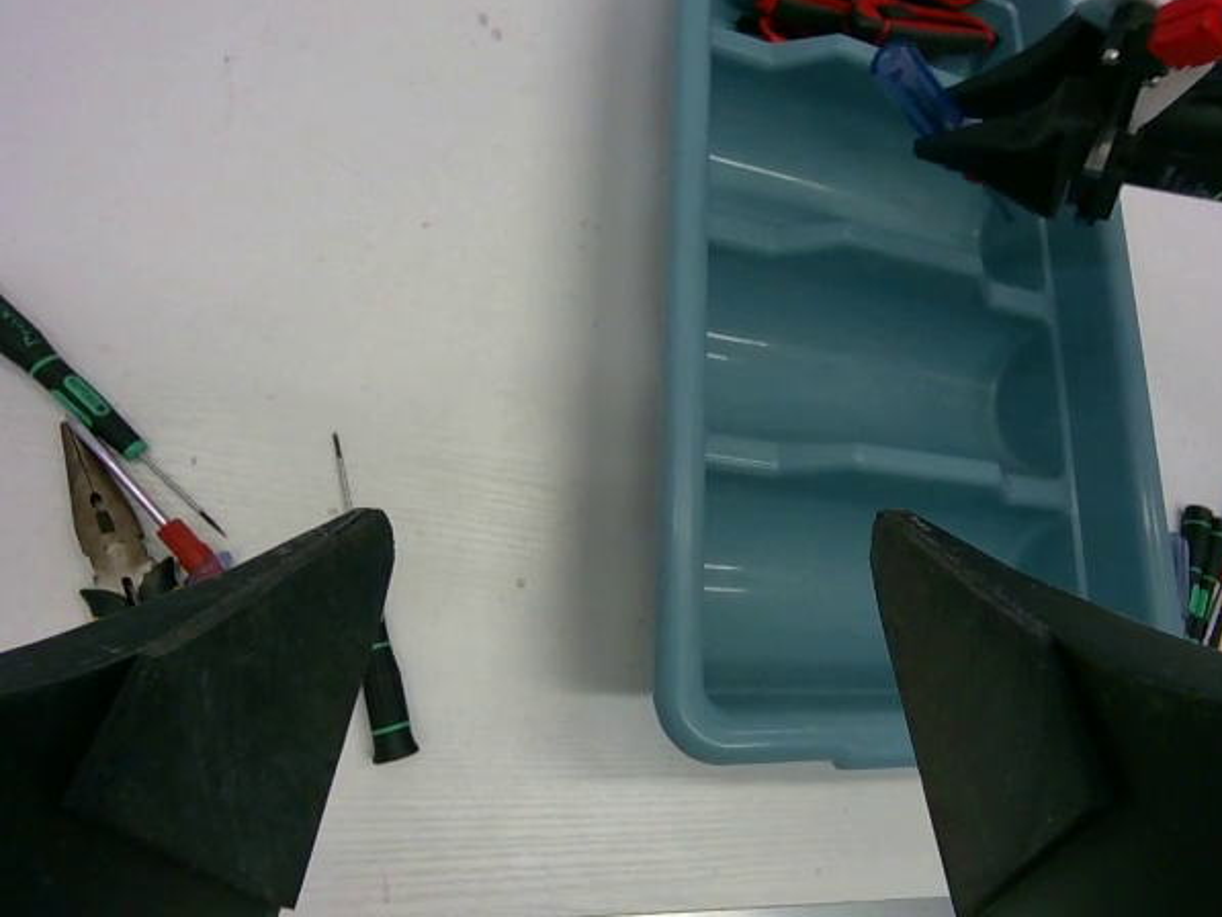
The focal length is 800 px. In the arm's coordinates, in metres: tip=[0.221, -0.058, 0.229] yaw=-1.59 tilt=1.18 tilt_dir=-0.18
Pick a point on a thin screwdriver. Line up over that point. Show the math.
Thin screwdriver: pixel (25, 344)
Where the gripper would land: (457, 601)
Gap right in the picture ≈ -0.179 m
Gap up in the picture ≈ 0.096 m
Picture right, in the arm's axes = (cos(yaw), sin(yaw)) = (cos(-1.59), sin(-1.59)) = (-0.019, -1.000)
Picture up, in the arm's axes = (-sin(yaw), cos(yaw)) = (1.000, -0.019)
Move = gap right × picture right + gap up × picture up = -0.179 × (-0.019, -1.000) + 0.096 × (1.000, -0.019) = (0.099, 0.177) m
New position = tip + move = (0.221, -0.058) + (0.099, 0.177) = (0.320, 0.119) m
Distance to move = √(0.099² + 0.177²) = 0.203 m
Lined up to begin with (within 0.02 m)? 0.203 ≥ 0.02, so no
